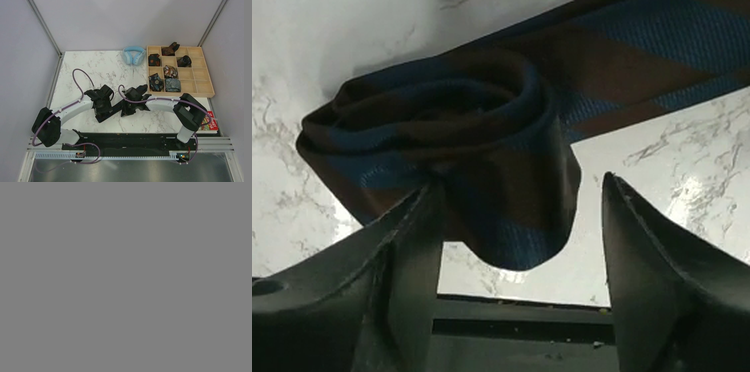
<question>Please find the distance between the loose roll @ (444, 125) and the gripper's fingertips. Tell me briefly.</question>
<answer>Estimated at 3.1 cm.</answer>
